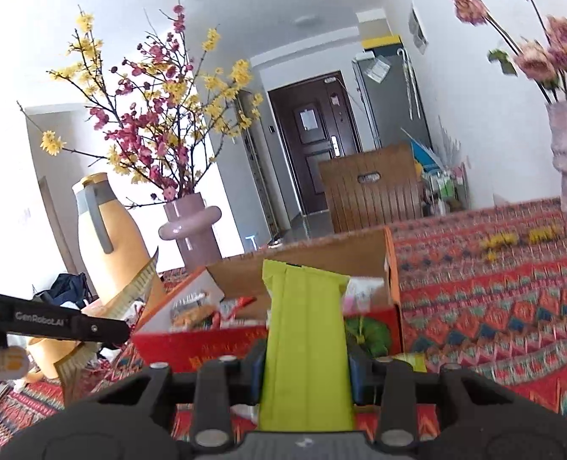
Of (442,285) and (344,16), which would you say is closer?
(442,285)

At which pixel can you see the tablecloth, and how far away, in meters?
(517,305), 0.279 meters

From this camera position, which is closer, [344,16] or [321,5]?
[321,5]

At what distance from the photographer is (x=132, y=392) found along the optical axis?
73 mm

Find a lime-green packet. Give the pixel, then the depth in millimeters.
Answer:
[305,339], 114 millimeters

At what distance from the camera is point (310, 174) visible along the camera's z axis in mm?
4952

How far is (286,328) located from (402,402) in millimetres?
62

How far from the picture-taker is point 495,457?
0.119ft

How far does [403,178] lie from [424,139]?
1.972 m

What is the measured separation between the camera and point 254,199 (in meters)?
3.598

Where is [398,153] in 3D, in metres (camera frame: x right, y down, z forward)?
(0.446, -0.313, 1.173)

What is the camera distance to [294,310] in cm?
13.1

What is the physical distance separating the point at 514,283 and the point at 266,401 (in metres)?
0.380

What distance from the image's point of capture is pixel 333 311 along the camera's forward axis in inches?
5.16

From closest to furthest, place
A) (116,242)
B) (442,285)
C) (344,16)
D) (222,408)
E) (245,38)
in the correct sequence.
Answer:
(222,408), (442,285), (116,242), (344,16), (245,38)

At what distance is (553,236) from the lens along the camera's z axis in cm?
39.1

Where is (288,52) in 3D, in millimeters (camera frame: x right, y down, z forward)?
(30, -2642, 4132)

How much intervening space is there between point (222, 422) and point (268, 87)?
4.930 m

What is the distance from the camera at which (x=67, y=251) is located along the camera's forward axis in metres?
3.653
